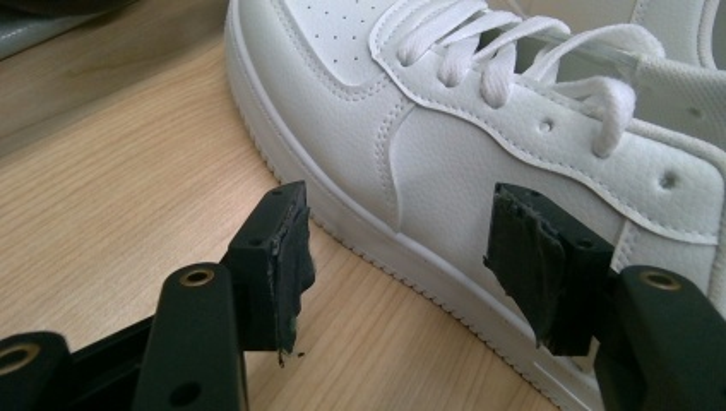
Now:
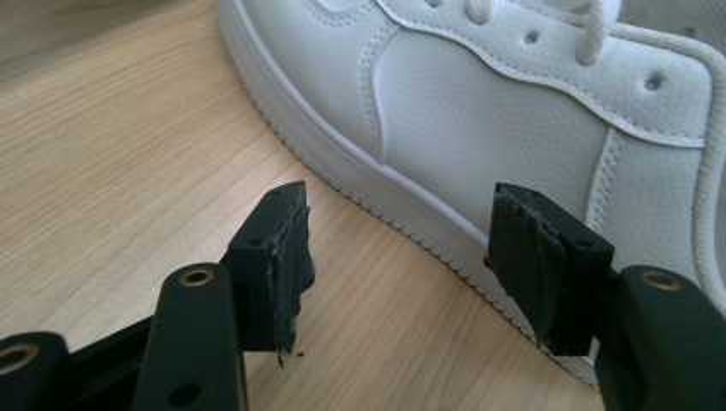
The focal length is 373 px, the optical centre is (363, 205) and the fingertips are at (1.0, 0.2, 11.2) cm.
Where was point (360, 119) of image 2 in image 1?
[376, 190]
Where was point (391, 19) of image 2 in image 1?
[406, 97]
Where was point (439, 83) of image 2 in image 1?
[455, 160]
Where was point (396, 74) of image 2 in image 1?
[412, 150]
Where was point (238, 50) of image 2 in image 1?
[250, 113]
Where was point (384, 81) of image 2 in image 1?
[400, 155]
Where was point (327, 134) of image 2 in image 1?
[342, 200]
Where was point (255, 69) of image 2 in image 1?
[268, 133]
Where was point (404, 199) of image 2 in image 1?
[418, 263]
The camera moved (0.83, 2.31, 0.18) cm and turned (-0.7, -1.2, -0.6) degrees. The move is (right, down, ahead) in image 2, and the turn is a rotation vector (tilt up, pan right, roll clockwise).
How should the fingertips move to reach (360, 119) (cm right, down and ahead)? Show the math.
Same point in image 1: (376, 190)
Lens distortion: small
With the camera's turn undone = (376, 190) rotated by (0.7, 1.2, 0.6) degrees = (384, 186)
Parallax in y = 186 - 119 = 67 px
Pixels from centre = 186 - 205 = -19 px
Depth = (focal length * move down - pixels from centre * move ahead) / parallax = (373 * 2.31 - (-19) * 0.18) / 67 = (861.63 - (-3.42)) / 67 = 865.05 / 67 = 12.9 cm
Right of the camera = (x - centre x) * depth / focal length = (360 - 363) * 12.9 / 373 = -0.1 cm
Down from the camera = (y - centre y) * depth / focal length = (119 - 205) * 12.9 / 373 = -3.0 cm
Offset = (right, down, depth) - fingertips = (-0.1, -3.0, 12.9) - (1.0, 0.2, 11.2) = (-1.1, -3.2, 1.7) cm
Between the fingers? no
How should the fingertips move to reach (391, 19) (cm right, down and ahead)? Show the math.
Same point in image 1: (406, 97)
Lens distortion: small
With the camera's turn undone = (406, 97) rotated by (0.7, 1.2, 0.6) degrees = (415, 92)
Parallax in y = 92 - 19 = 73 px
Pixels from centre = 92 - 205 = -113 px
Depth = (focal length * move down - pixels from centre * move ahead) / parallax = (373 * 2.31 - (-113) * 0.18) / 73 = (861.63 - (-20.34)) / 73 = 881.97 / 73 = 12.1 cm
Right of the camera = (x - centre x) * depth / focal length = (391 - 363) * 12.1 / 373 = 0.9 cm
Down from the camera = (y - centre y) * depth / focal length = (19 - 205) * 12.1 / 373 = -6.0 cm
Offset = (right, down, depth) - fingertips = (0.9, -6.0, 12.1) - (1.0, 0.2, 11.2) = (-0.1, -6.2, 0.9) cm
Between the fingers? no
